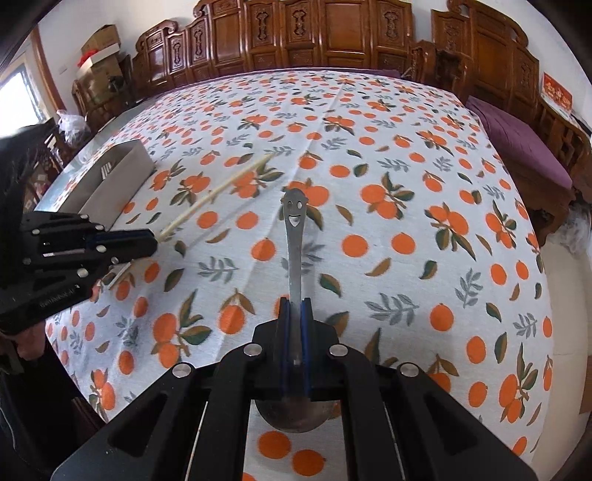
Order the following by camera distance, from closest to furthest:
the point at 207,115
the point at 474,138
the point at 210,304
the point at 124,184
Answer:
the point at 210,304
the point at 124,184
the point at 474,138
the point at 207,115

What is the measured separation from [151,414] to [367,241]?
0.176 m

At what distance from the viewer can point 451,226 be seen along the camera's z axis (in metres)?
0.174

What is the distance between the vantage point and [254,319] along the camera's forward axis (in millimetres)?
152

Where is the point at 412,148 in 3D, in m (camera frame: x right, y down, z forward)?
(0.151, -0.130, 0.244)

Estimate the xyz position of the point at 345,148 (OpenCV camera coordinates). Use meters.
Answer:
(0.061, -0.122, 0.251)

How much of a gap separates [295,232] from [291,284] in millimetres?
36

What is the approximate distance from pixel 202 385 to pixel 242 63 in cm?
153.6

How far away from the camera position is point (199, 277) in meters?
0.175

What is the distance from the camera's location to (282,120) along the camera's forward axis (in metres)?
0.311

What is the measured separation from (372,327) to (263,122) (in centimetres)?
32.1

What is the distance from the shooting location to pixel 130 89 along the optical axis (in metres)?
1.220

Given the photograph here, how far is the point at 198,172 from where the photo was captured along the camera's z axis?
259 millimetres

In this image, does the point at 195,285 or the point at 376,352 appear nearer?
the point at 376,352

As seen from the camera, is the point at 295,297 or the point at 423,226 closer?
the point at 295,297

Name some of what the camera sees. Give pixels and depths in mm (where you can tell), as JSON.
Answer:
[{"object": "metal spoon", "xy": [294, 236], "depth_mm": 151}, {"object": "purple cushion", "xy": [518, 137]}]

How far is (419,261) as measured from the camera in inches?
6.33

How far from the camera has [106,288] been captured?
0.590 feet
